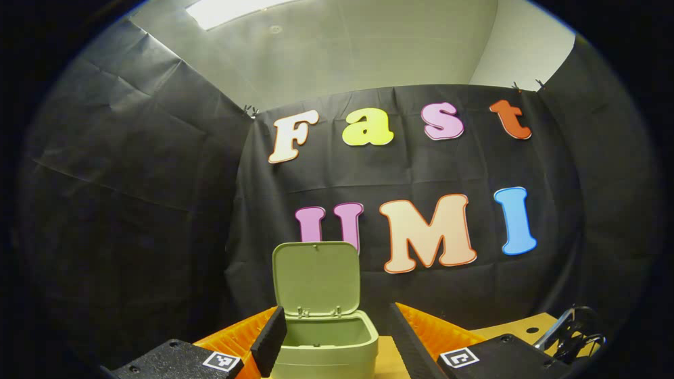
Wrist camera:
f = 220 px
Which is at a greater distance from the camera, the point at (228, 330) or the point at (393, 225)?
The point at (393, 225).
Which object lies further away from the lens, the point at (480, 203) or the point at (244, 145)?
The point at (244, 145).
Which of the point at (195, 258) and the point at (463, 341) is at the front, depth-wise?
The point at (463, 341).
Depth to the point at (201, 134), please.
About 76.3 cm.
